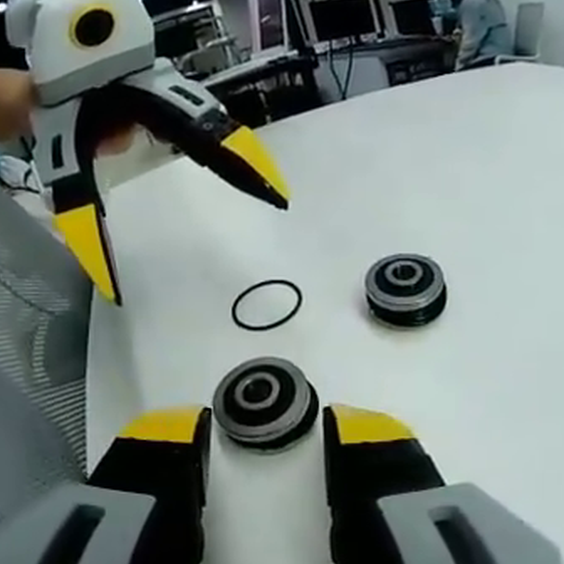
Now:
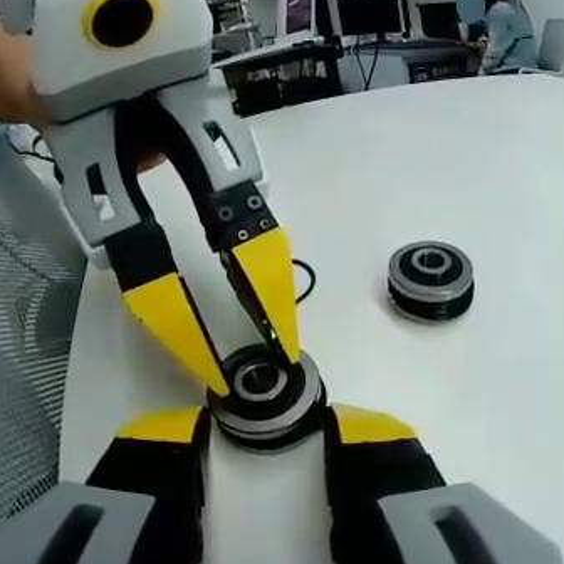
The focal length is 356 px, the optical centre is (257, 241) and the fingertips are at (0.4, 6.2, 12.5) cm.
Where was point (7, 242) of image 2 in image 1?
[6, 280]
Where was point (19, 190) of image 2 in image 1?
[14, 228]
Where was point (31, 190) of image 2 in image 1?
[25, 227]
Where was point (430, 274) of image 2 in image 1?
[403, 285]
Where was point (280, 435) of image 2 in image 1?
[277, 437]
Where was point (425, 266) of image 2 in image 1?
[398, 278]
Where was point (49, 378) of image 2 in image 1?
[63, 404]
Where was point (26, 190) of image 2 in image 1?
[20, 228]
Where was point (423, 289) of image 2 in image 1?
[399, 300]
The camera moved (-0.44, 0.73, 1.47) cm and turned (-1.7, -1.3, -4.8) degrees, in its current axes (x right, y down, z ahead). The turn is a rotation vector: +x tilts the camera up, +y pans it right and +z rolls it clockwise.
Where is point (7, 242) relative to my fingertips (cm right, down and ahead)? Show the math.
In image 1: (6, 280)
Lens distortion: too large to triangulate
Estimated depth ≈ 20.6 cm
Right of the camera ≈ -17.6 cm
Down from the camera ≈ 0.1 cm
Offset = (right, down, depth) - fingertips = (-17.6, 0.1, 20.6) - (0.4, 6.2, 12.5) = (-18.0, -6.1, 8.1) cm
Between the fingers? no
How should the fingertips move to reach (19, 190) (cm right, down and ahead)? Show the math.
In image 1: (14, 228)
Lens distortion: too large to triangulate
Estimated depth ≈ 24.7 cm
Right of the camera ≈ -19.9 cm
Down from the camera ≈ -4.2 cm
Offset = (right, down, depth) - fingertips = (-19.9, -4.2, 24.7) - (0.4, 6.2, 12.5) = (-20.3, -10.4, 12.2) cm
Between the fingers? no
